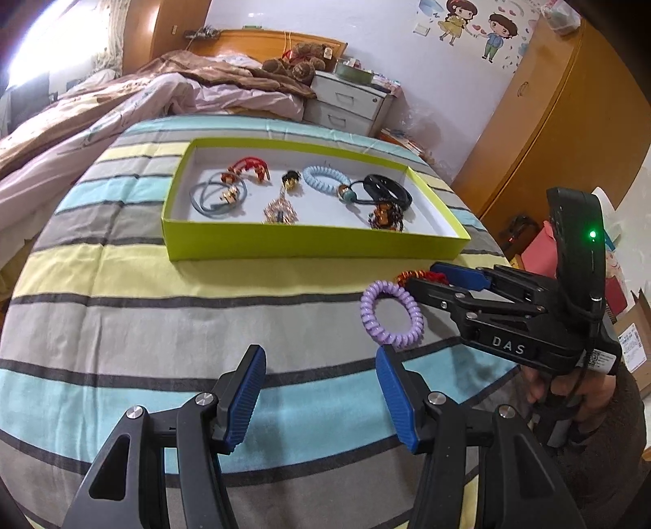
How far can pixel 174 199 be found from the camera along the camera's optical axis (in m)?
0.15

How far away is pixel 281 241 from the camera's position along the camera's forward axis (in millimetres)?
162

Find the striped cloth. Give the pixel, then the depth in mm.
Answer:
(163, 326), 121 mm

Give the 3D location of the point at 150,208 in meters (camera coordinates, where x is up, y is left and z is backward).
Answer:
(0.065, 0.146, -0.167)

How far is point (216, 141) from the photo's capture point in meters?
0.21

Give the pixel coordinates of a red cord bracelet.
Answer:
[419, 274]

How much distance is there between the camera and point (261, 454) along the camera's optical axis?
3.83 inches

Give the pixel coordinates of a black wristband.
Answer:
[391, 189]

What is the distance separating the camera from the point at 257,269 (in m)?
0.17

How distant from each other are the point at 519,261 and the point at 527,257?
43mm

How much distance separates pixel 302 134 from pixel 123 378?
398 millimetres

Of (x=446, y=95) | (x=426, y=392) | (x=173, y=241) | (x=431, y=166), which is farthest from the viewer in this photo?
(x=431, y=166)

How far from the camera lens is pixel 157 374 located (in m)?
0.10

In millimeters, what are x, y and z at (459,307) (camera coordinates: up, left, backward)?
(-14, -88, -144)

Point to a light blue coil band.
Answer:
[324,172]

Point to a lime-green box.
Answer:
(309, 246)

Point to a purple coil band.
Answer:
(392,313)

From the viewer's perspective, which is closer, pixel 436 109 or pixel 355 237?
pixel 355 237

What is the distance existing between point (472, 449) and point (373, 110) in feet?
4.38

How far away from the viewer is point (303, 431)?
0.363 feet

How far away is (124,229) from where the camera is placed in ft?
0.48

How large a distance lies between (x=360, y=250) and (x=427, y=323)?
3.07 inches

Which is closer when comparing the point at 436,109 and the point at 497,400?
the point at 497,400
